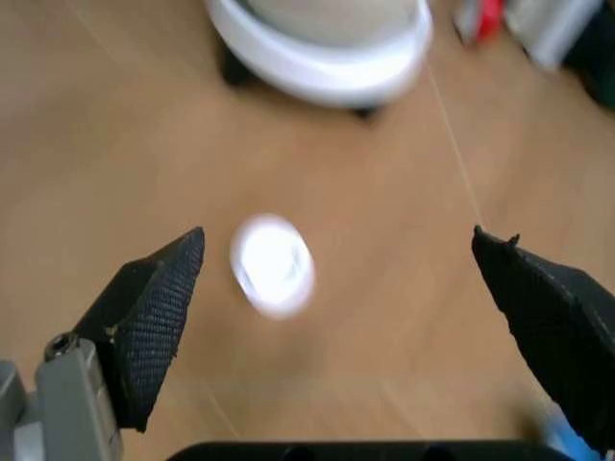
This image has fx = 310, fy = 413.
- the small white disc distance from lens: 15.1 inches
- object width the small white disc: 3.7 inches
